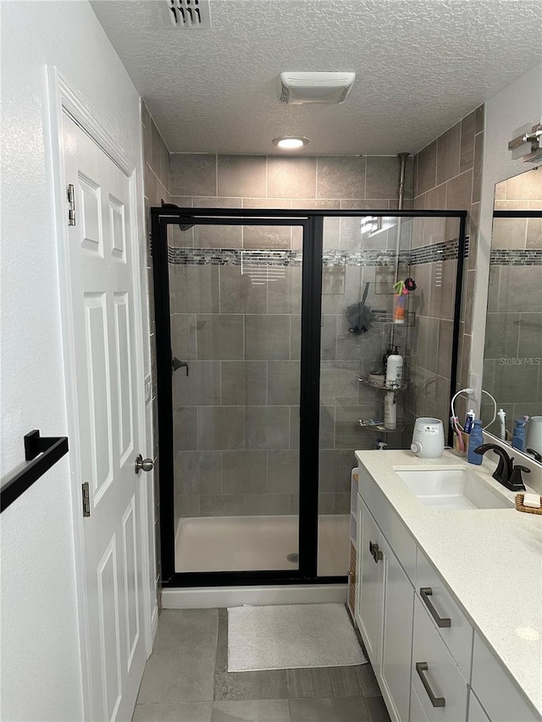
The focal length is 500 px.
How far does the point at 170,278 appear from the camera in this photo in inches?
95.3

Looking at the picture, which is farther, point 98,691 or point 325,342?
point 325,342

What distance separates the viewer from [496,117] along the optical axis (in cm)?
209

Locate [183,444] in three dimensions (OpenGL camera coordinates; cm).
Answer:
(-46, -44, -264)

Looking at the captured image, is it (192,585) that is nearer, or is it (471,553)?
(471,553)

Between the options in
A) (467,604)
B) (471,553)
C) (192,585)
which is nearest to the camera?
(467,604)

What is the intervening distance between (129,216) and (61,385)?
3.12 ft

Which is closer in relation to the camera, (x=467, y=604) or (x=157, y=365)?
(x=467, y=604)

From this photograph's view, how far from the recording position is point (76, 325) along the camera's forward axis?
1.31 meters

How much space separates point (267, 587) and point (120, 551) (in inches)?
44.1

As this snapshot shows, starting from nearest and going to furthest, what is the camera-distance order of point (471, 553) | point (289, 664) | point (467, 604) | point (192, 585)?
point (467, 604) < point (471, 553) < point (289, 664) < point (192, 585)

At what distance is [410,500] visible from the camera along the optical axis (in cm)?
173

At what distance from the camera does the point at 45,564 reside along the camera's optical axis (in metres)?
1.11

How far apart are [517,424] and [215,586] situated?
1.70m

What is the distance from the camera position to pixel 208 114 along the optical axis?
232 centimetres

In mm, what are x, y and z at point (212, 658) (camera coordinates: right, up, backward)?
(-259, -1333, -2240)

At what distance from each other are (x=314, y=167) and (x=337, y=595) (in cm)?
246

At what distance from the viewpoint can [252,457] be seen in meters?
2.74

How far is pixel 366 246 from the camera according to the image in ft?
8.13

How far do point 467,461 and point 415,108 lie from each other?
157 cm

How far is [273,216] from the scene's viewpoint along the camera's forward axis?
7.85ft

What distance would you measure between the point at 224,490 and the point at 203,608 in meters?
0.60

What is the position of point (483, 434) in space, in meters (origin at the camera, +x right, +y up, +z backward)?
(0.93, -0.32, -2.20)
